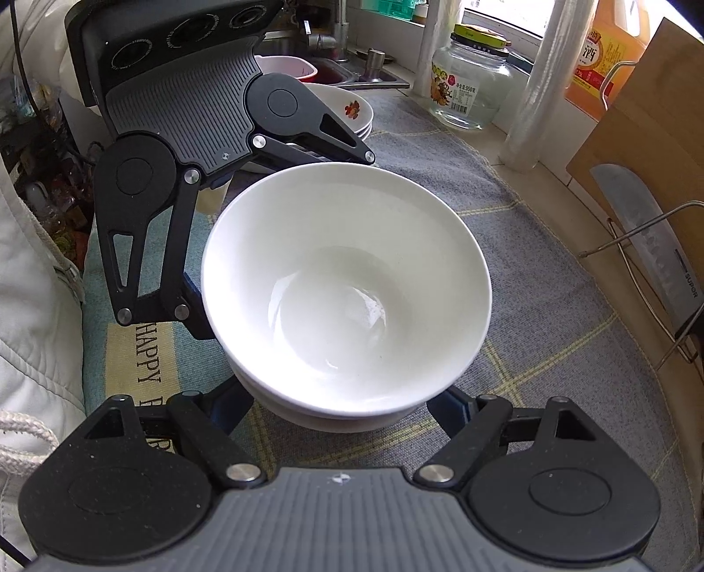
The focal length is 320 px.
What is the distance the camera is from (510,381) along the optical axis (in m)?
0.20

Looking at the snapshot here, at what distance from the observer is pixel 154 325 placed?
0.658ft

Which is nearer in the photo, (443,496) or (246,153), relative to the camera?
(443,496)

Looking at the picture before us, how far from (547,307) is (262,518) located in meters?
0.26

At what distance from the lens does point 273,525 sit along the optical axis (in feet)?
0.14

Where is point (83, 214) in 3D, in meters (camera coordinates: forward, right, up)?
(1.232, -1.295, 0.442)

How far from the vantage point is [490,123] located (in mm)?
423

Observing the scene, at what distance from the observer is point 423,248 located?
0.14 m

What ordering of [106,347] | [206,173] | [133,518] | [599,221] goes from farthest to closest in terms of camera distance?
[599,221] > [106,347] > [206,173] > [133,518]

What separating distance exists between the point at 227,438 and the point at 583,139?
468 mm

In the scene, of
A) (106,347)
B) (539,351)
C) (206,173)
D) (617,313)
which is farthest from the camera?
(617,313)

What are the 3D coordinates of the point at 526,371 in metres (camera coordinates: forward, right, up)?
(0.199, 0.129, -0.048)

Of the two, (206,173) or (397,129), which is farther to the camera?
(397,129)

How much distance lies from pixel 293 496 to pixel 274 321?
0.09 metres

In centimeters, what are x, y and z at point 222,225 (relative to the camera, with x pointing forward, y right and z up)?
(11.1, -4.3, 2.7)

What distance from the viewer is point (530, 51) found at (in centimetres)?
37.5

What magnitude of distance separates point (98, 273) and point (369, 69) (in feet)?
1.71

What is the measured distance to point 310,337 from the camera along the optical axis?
13.9cm

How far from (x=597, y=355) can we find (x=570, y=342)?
0.03 m

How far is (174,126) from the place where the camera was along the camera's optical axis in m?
0.12

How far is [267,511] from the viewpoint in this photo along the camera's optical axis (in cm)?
4.5

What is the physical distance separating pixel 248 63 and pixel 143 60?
0.206 ft
